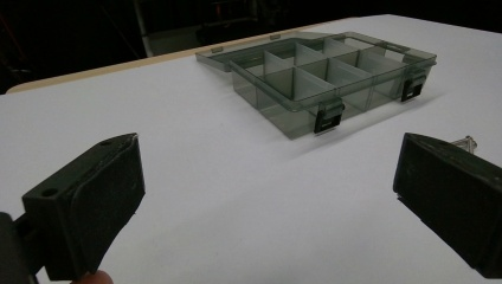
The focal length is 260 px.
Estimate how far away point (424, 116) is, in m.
0.262
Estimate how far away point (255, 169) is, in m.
0.211
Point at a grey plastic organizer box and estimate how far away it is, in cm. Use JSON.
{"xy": [313, 77], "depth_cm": 25.5}
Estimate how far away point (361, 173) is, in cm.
20.2
